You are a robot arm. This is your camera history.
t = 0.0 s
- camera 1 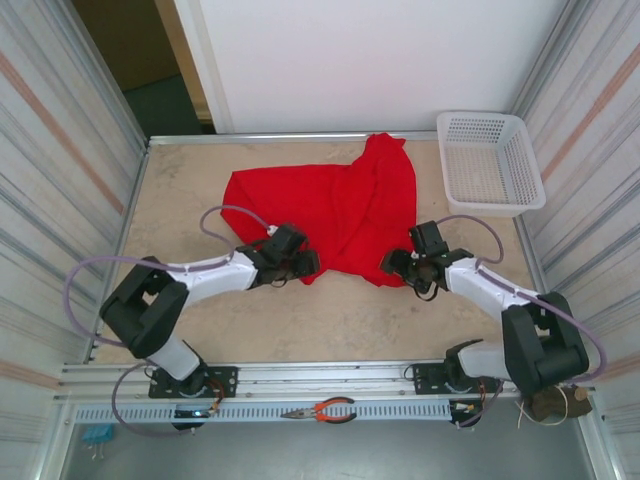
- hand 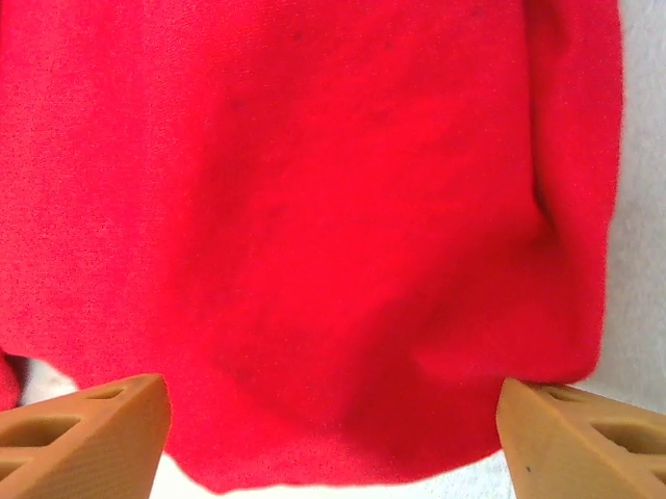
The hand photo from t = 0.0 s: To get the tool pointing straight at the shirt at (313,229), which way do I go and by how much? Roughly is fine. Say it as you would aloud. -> One centimetre left, three centimetres up.
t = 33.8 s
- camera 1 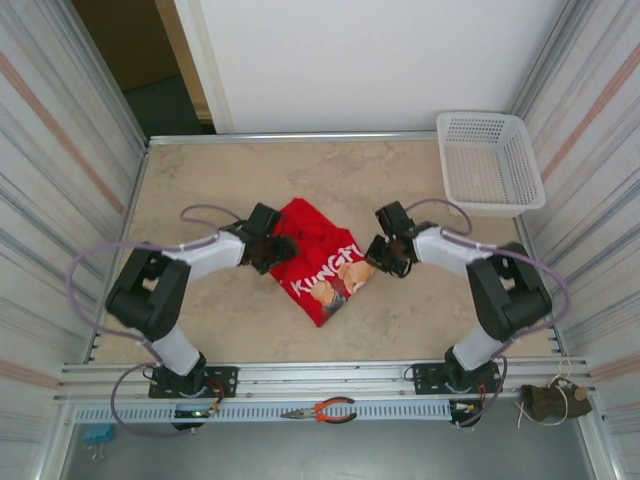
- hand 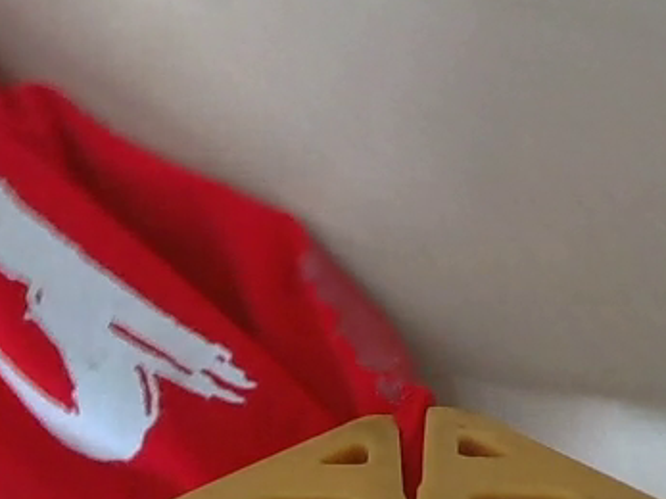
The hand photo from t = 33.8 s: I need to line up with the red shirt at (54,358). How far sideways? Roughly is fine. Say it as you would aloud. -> Five centimetres left.
